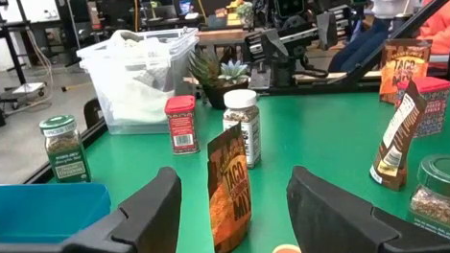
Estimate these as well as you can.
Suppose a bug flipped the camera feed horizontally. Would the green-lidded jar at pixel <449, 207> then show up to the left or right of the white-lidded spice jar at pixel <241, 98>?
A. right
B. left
B.
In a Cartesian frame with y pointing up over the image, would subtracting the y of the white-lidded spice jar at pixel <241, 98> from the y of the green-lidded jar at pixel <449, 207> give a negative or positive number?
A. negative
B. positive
A.
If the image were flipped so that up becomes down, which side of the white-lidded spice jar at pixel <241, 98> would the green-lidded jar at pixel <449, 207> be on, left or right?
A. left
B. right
B.
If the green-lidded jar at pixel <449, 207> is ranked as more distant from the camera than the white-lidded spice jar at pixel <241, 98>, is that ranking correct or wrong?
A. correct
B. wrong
B.
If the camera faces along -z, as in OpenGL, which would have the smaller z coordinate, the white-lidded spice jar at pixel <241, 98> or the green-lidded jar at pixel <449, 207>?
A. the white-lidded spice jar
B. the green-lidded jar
A.
